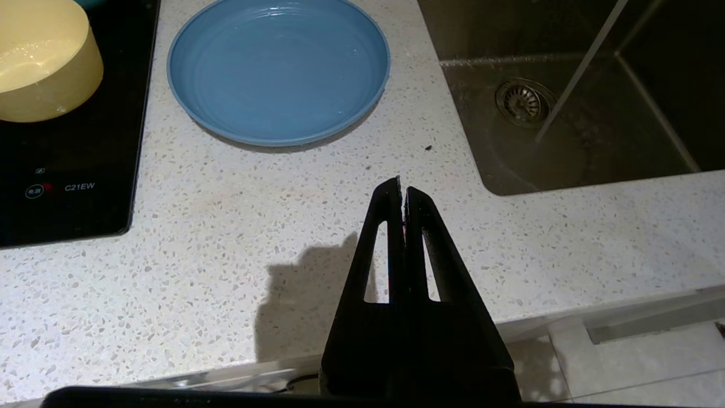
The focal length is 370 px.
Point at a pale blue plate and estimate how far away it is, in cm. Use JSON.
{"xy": [278, 68], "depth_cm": 36.4}
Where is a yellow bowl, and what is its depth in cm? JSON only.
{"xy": [42, 62], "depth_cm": 34.5}
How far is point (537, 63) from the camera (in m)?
0.713
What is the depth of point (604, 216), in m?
0.316
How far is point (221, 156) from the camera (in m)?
0.318
